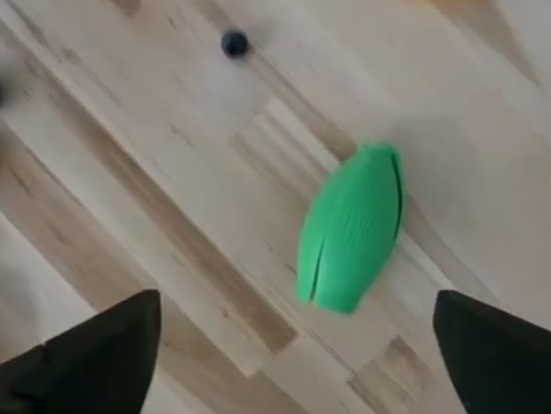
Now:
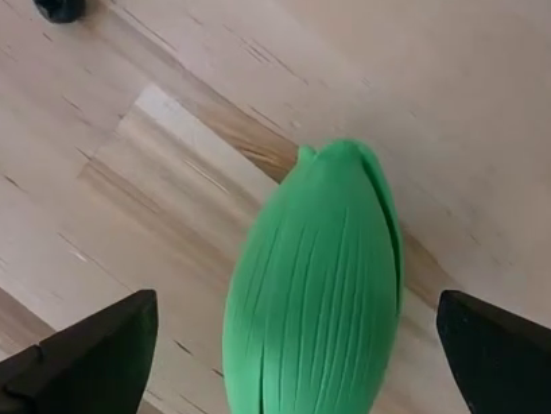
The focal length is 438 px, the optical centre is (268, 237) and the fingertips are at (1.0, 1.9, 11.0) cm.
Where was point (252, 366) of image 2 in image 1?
[316, 245]
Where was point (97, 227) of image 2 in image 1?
[234, 173]
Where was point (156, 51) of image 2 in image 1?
[282, 80]
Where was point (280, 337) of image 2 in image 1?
[334, 234]
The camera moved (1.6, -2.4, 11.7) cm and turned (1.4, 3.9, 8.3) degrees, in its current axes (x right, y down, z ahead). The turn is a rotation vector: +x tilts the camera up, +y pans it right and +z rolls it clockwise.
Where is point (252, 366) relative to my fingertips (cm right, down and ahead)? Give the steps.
In image 1: (316, 245)
Lens distortion: small
Corrected for the turn = (316, 245) rotated by (-1.4, -3.9, -8.3) degrees = (288, 251)
Parallax in y = 251 - 366 = -115 px
Pixels from centre = 251 - 237 = 14 px
Depth = (focal length × move down - pixels from centre × move ahead) / parallax = (438 × (-2.4) - 14 × 11.7) / (-115) = (-1051.2 - 163.8) / (-115) = -1215 / (-115) = 10.6 cm
Right of the camera = (x - centre x) × depth / focal length = (252 - 268) × 10.6 / 438 = -0.4 cm
Down from the camera = (y - centre y) × depth / focal length = (366 - 237) × 10.6 / 438 = 3.1 cm
Offset = (right, down, depth) - fingertips = (-0.4, 3.1, 10.6) - (1.0, 1.9, 11.0) = (-1.4, 1.2, -0.4) cm
Between the fingers? yes
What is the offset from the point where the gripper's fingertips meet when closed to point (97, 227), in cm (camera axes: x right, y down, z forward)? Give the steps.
In image 1: (234, 173)
Lens distortion: small
Corrected for the turn = (234, 173) rotated by (-1.4, -3.9, -8.3) degrees = (196, 191)
Parallax in x = 196 - 97 = 99 px
Pixels from centre = 196 - 268 = -72 px
Depth = (focal length × move right - pixels from centre × move ahead) / parallax = (438 × 1.6 - (-72) × 11.7) / 99 = (700.8 - (-842.4)) / 99 = 1543.2 / 99 = 15.6 cm
Right of the camera = (x - centre x) × depth / focal length = (97 - 268) × 15.6 / 438 = -6.1 cm
Down from the camera = (y - centre y) × depth / focal length = (227 - 237) × 15.6 / 438 = -0.4 cm
Offset = (right, down, depth) - fingertips = (-6.1, -0.4, 15.6) - (1.0, 1.9, 11.0) = (-7.1, -2.3, 4.6) cm
Between the fingers? no
